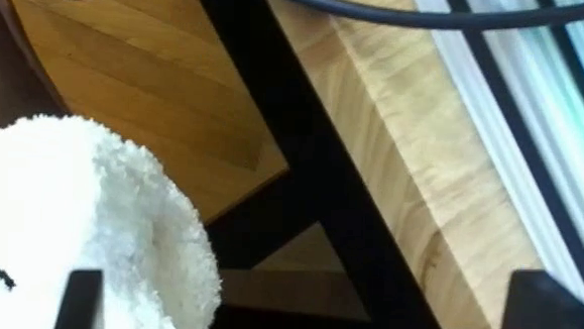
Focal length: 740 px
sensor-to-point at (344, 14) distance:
273 mm
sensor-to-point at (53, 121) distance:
248 mm
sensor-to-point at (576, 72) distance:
287 mm
